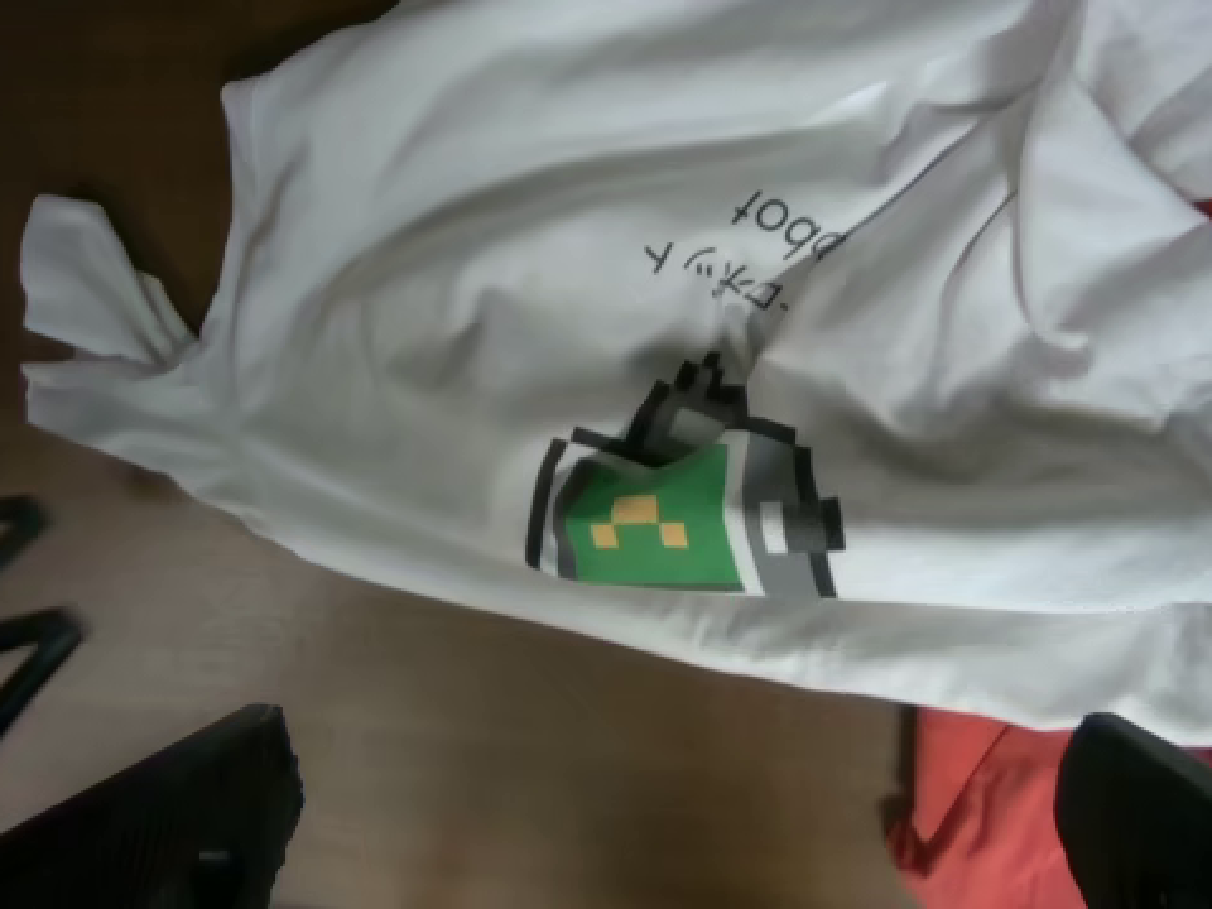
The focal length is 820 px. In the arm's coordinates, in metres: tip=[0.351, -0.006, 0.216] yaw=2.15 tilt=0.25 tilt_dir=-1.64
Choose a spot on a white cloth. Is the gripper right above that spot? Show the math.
White cloth: pixel (1119, 470)
Where the gripper would land: (803, 385)
Error right in the image ≈ 0.107 m
Error up in the image ≈ -0.020 m
Image right, in the arm's axes = (cos(yaw), sin(yaw)) = (cos(2.15), sin(2.15)) = (-0.547, 0.837)
Image up, in the arm's axes = (-sin(yaw), cos(yaw)) = (-0.837, -0.547)
Move = error right * image right + error up * image up = 0.107 * (-0.547, 0.837) + (-0.020) * (-0.837, -0.547) = (-0.042, 0.100) m
New position = tip + move = (0.351, -0.006) + (-0.042, 0.100) = (0.309, 0.094) m
Distance to move = sqrt((-0.042)^2 + 0.100^2) = 0.108 m
Lined up (within 0.02 m)? 0.108 >= 0.02, so no
